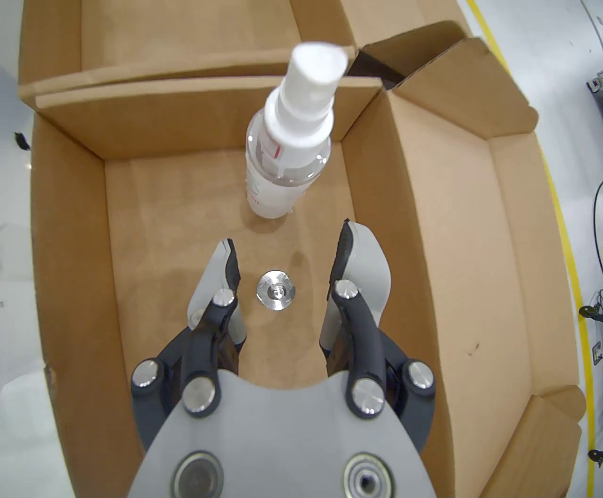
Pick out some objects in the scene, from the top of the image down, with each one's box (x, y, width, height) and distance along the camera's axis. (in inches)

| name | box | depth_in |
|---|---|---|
| brown cardboard box | [19, 0, 450, 106] | 6.2 |
| brown cardboard box | [32, 39, 552, 458] | 6.9 |
| clear spray bottle | [246, 42, 102, 177] | 3.2 |
| silver metal nut | [256, 270, 40, 41] | 7.3 |

